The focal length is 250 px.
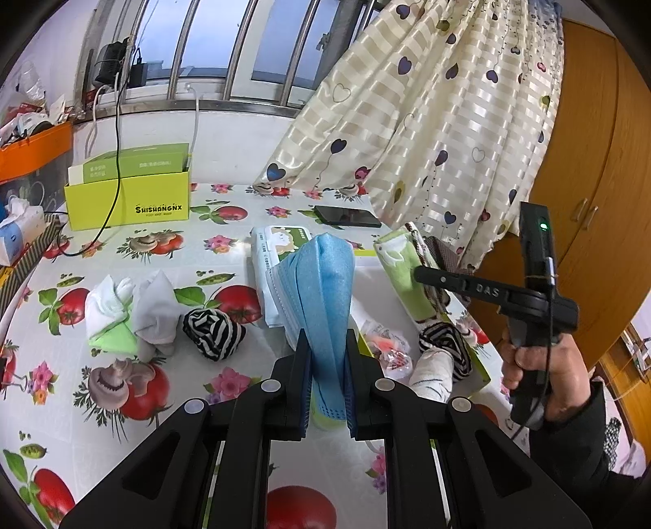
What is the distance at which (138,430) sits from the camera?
14.5 cm

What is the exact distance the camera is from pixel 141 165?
0.315 m

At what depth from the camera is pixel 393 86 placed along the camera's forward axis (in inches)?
17.87

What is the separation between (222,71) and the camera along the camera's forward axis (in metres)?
0.484

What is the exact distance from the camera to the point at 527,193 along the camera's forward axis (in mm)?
716

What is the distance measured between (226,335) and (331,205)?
1.604ft

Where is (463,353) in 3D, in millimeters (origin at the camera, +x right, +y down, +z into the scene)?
(183, 105, 279)

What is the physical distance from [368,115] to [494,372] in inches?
23.18

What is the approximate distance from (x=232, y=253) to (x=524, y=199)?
105.2cm

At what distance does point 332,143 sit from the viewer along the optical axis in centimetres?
54.3

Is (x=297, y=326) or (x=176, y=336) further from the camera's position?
(x=176, y=336)

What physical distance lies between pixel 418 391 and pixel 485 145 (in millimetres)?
801

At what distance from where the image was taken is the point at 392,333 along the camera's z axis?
1.073 feet

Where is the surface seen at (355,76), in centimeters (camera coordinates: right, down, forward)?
(7.7, -47.4, 46.3)

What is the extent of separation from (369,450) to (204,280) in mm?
291

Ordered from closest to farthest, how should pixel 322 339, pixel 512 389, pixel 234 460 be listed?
pixel 234 460, pixel 322 339, pixel 512 389

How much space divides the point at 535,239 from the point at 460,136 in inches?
27.25

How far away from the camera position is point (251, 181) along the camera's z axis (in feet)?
1.972

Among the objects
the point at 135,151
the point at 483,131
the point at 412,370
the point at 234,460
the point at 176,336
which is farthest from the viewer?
the point at 483,131

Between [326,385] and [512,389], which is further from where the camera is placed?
[512,389]

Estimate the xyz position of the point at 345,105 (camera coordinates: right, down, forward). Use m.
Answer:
(0.052, -0.405, 0.506)

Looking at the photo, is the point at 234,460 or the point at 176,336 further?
the point at 176,336

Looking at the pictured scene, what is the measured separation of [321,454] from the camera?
18.4 centimetres
